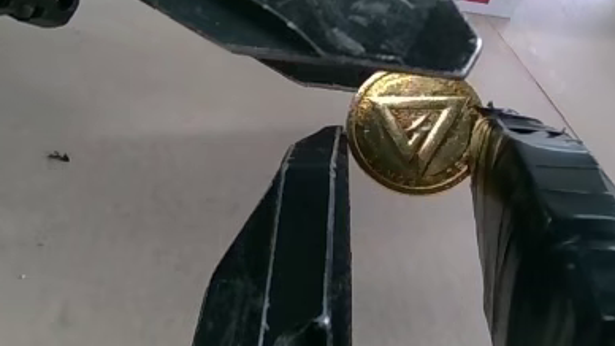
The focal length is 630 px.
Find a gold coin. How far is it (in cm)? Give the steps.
Position in the image: (409, 121)
Edge pixels: (348, 125), (469, 142)
Size in the image = sqrt((469 - 348)**2 + (142 - 125)**2) = 122 px
Physical size ~ 1.7 cm
Distance from the camera = focal length * physical size / size in the image = 630 * 1.7 / 122 = 8.8 cm
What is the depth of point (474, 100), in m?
0.088
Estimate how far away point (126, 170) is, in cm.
18.2
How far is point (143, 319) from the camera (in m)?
0.151
